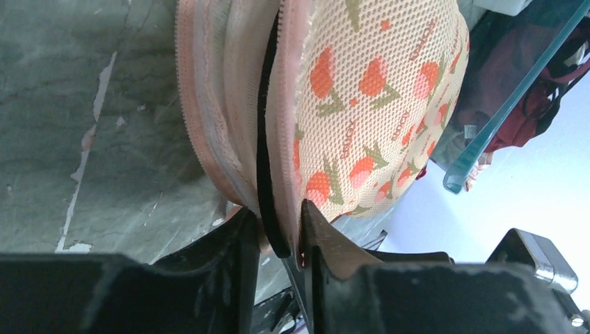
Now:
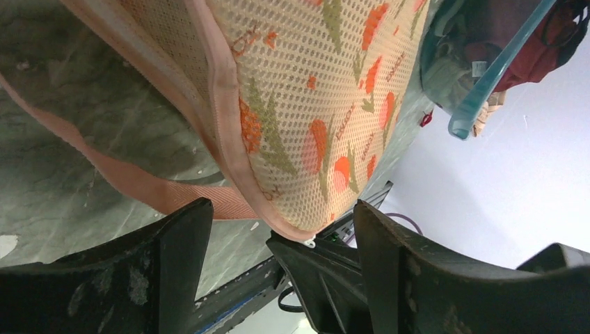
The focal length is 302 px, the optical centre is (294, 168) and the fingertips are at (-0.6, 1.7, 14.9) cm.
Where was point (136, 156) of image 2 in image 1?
[193, 184]
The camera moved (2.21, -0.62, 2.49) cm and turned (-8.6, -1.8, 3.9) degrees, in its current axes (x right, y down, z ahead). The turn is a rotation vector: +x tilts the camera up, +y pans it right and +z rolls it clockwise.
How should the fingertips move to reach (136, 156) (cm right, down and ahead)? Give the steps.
In image 1: (193, 184)
Lens distortion: small
With the camera's turn undone = (193, 184) rotated by (8.6, 1.8, -3.9) degrees = (203, 145)
Shift in x = 203 - 136 = 67 px
Pixels from centre = 203 - 294 = -91 px
Depth = (focal length * move right - pixels from centre * move ahead) / shift = (302 * 2.21 - (-91) * 2.49) / 67 = (667.42 - (-226.59)) / 67 = 894.01 / 67 = 13.3 cm
Right of the camera = (x - centre x) * depth / focal length = (136 - 294) * 13.3 / 302 = -7.0 cm
Down from the camera = (y - centre y) * depth / focal length = (156 - 168) * 13.3 / 302 = -0.5 cm
Offset = (right, down, depth) - fingertips = (-7.0, -0.5, 13.3) - (-0.6, 1.7, 14.9) = (-6.4, -2.2, -1.6) cm
Between the fingers? no
